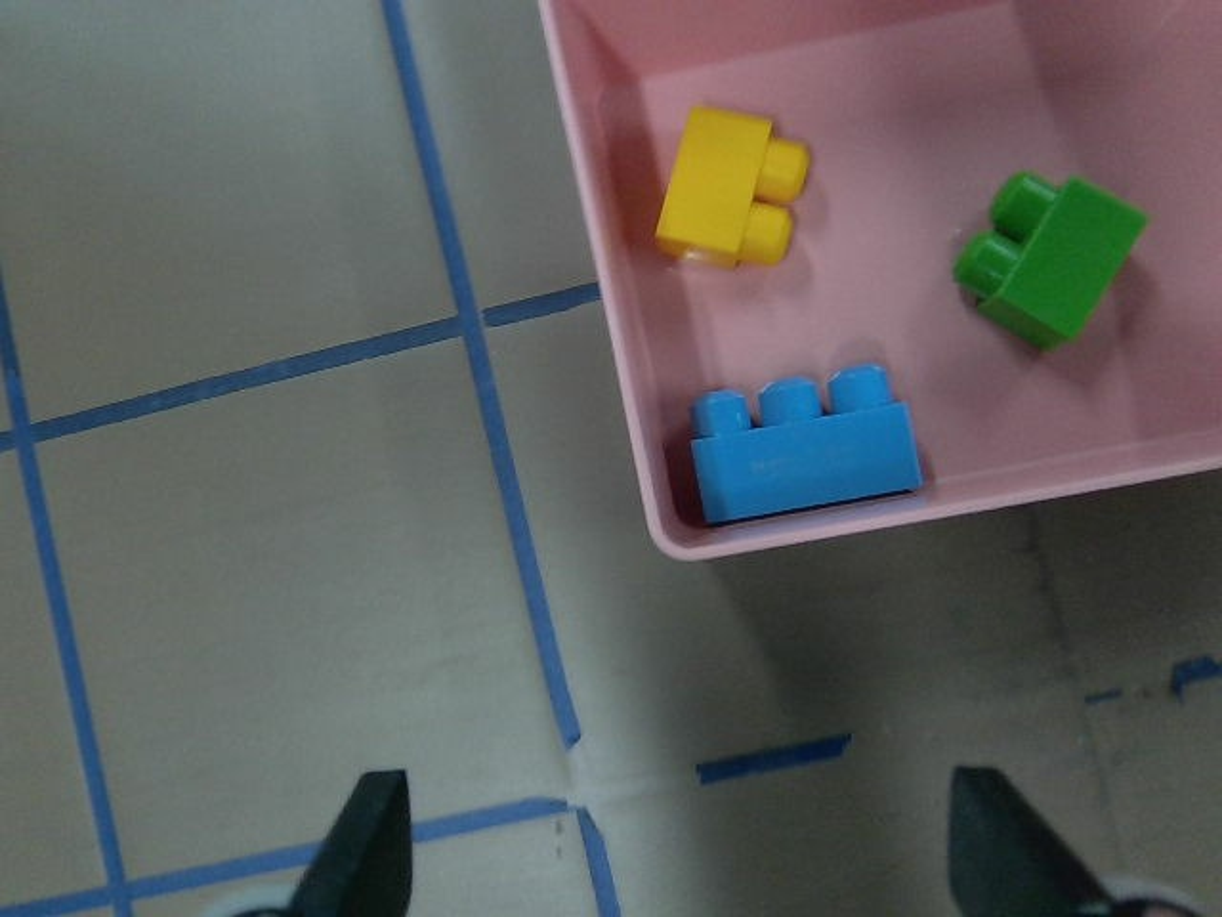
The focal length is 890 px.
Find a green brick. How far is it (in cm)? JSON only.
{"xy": [1045, 266], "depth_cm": 37.9}
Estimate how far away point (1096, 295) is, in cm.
37.7
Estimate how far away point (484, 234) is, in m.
0.438
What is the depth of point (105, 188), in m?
0.455
